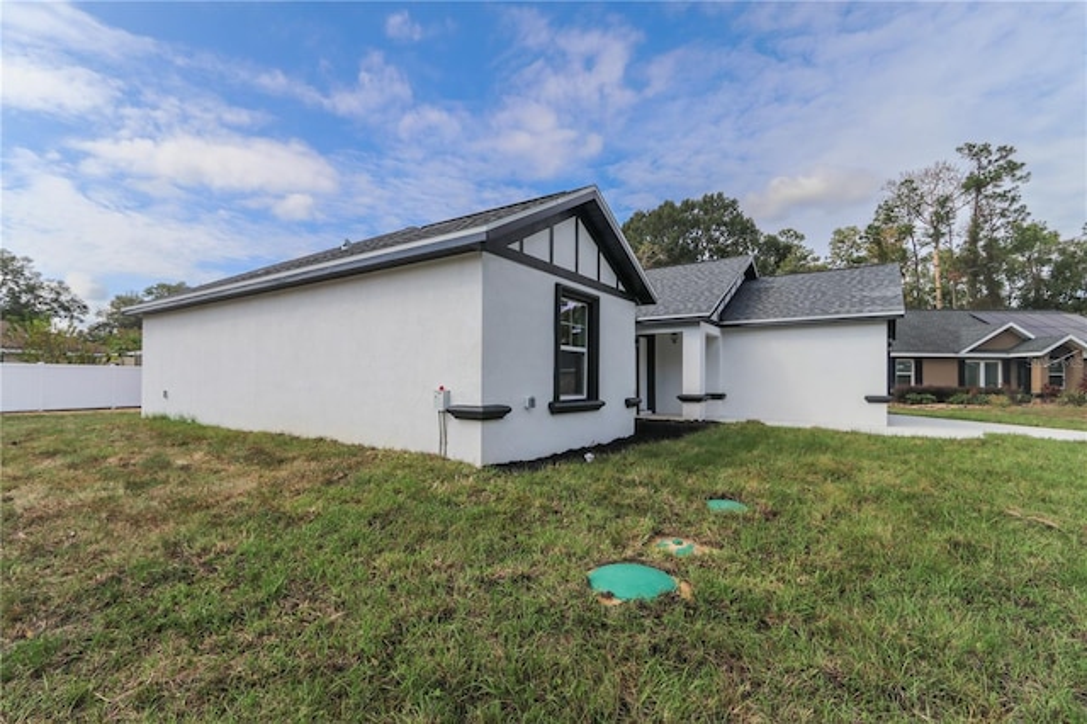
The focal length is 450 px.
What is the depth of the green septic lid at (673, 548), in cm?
359.7
